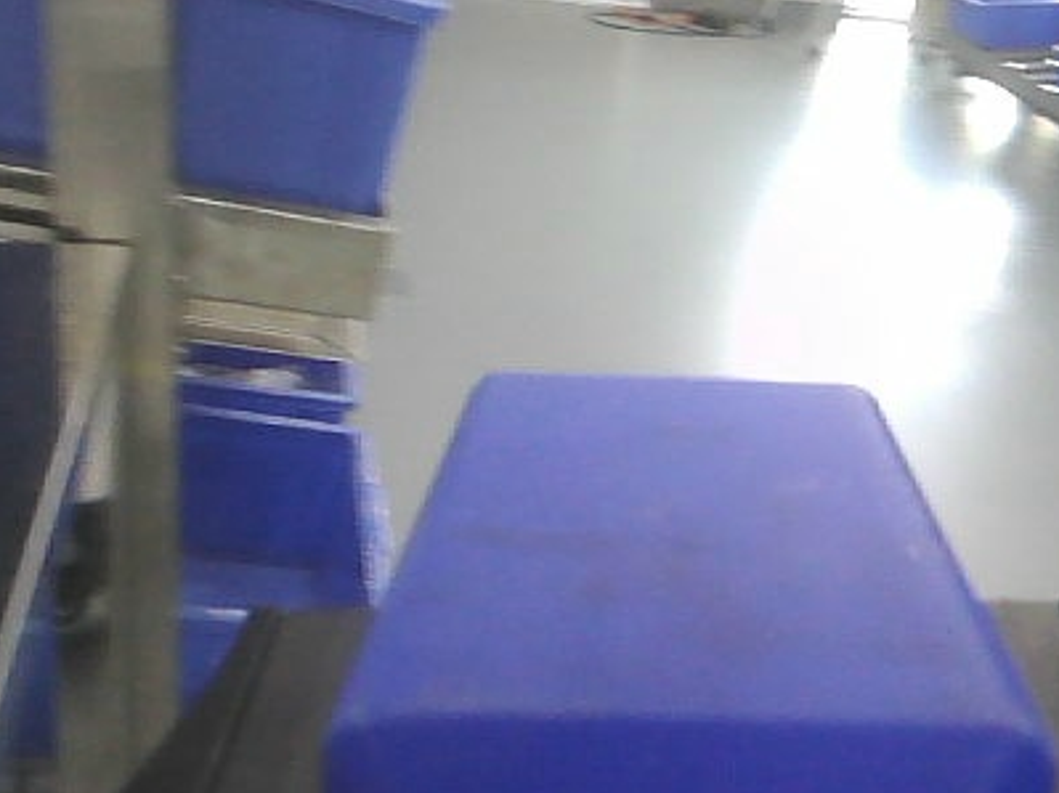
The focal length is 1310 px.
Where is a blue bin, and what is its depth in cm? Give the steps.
Location: (691, 738)
Edges: (343, 696), (1028, 696)
Apparent span = 1028 - 343 = 685 px
Actual span ~ 3.8 cm
Distance = focal length * actual span / apparent span = 1310 * 3.8 / 685 = 7.3 cm
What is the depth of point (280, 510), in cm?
139.6
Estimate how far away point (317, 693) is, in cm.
9.6
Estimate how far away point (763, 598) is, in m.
0.086
